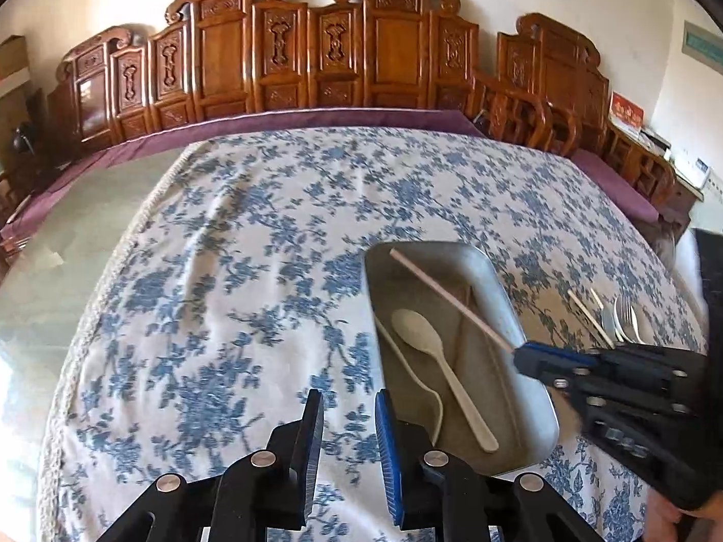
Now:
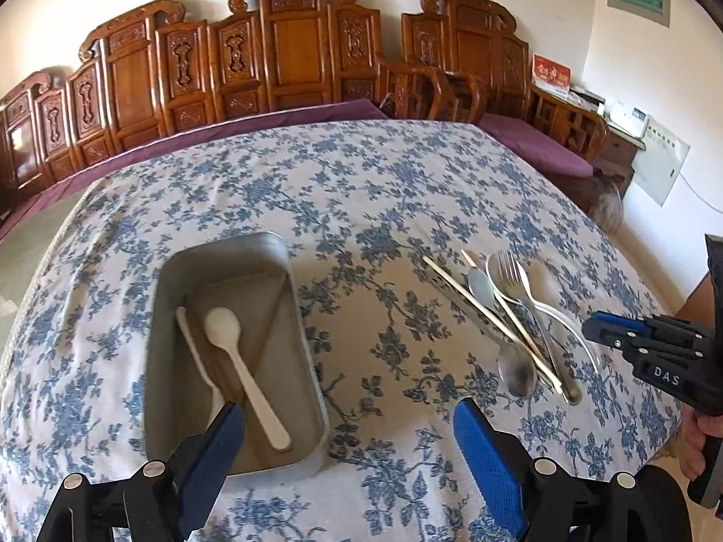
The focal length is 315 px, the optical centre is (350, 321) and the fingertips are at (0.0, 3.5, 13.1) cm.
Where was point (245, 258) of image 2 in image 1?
[436, 264]
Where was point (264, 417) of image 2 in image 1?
[474, 422]
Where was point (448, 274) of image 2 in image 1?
[586, 308]
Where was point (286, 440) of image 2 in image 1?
[494, 444]
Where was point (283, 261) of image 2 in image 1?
[476, 275]
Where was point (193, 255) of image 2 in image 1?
[390, 249]
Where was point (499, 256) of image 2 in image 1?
[622, 300]
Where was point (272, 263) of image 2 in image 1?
[463, 274]
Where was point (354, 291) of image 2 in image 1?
[523, 312]
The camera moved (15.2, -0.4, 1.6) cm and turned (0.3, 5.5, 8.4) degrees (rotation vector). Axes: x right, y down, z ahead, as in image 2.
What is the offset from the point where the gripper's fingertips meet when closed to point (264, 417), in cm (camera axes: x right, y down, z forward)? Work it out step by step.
Same point in image 1: (474, 422)
Lens distortion: too large to triangulate
Depth by eye ≈ 22.1 cm
Right of the camera ≈ -6.4 cm
Down from the camera ≈ 7.2 cm
Offset = (right, down, depth) - fingertips = (-6.4, 7.2, 22.1) - (0.0, 3.5, 13.1) = (-6.4, 3.7, 9.0) cm
Between the fingers? no
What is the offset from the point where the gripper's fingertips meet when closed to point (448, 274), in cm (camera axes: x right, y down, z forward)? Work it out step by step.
Same point in image 1: (586, 308)
Lens distortion: too large to triangulate
Depth by eye ≈ 32.5 cm
Right of the camera ≈ 10.5 cm
Down from the camera ≈ -5.1 cm
Offset = (right, down, depth) - fingertips = (10.5, -5.1, 32.5) - (0.0, 3.5, 13.1) = (10.5, -8.6, 19.4) cm
Between the fingers? no
